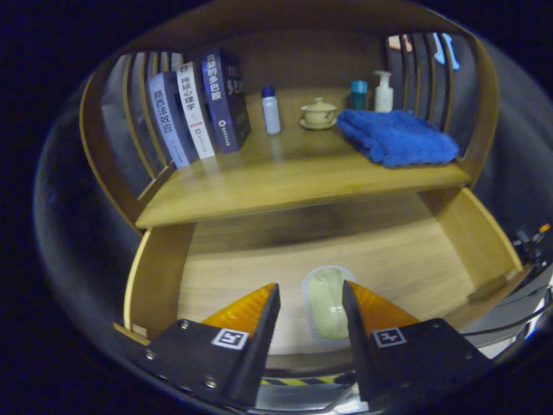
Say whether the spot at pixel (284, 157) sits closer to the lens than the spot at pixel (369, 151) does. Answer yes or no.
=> no
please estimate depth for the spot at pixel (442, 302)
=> 15.5cm
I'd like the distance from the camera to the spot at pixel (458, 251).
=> 20.0cm
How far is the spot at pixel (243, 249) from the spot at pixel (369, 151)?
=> 27.0cm
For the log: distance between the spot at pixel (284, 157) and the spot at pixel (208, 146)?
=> 16.2cm
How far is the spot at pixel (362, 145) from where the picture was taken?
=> 25.3cm
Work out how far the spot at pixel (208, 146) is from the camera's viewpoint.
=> 33.9cm
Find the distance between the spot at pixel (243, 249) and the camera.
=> 31.3cm
